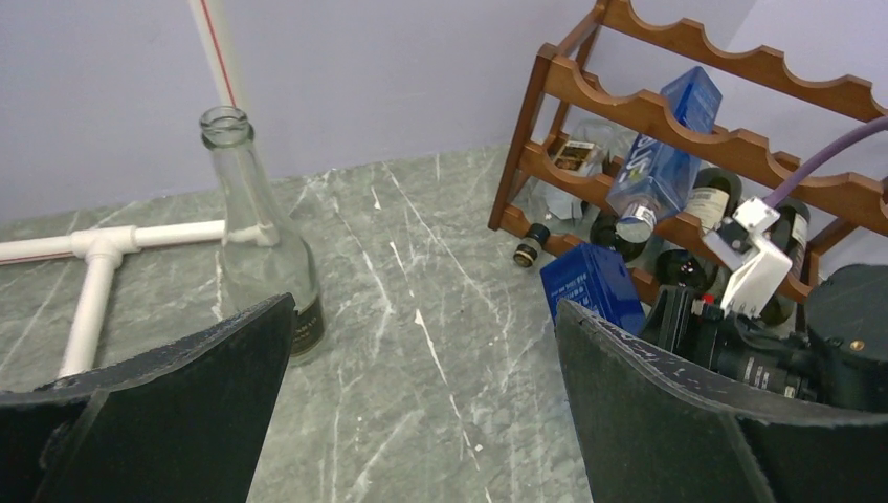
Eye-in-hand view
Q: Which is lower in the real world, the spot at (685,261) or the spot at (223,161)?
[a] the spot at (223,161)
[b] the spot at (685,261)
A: b
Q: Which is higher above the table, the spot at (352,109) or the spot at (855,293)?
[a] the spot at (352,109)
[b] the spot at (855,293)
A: b
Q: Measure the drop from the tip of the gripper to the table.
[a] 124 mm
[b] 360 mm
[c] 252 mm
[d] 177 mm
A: b
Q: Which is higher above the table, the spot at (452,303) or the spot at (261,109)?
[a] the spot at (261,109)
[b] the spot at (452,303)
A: a
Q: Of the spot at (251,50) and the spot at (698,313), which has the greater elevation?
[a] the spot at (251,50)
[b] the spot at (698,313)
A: b
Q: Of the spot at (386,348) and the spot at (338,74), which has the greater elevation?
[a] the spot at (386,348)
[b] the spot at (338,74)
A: b
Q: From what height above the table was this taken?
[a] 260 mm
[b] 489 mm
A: b
